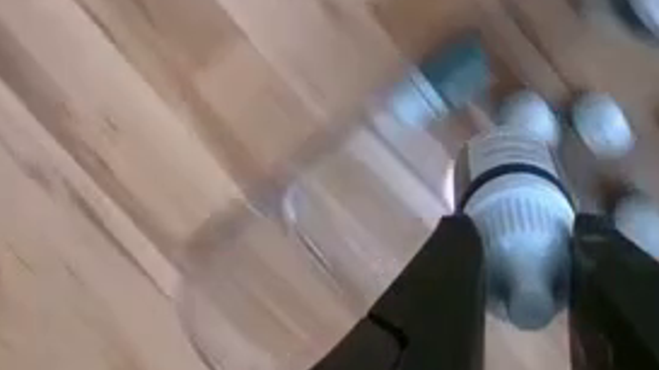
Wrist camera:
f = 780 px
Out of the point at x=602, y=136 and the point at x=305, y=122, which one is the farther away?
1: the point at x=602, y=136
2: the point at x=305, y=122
2
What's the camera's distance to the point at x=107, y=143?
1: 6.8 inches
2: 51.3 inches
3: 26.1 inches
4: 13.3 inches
4
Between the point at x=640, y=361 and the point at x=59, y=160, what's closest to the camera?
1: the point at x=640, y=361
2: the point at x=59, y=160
1
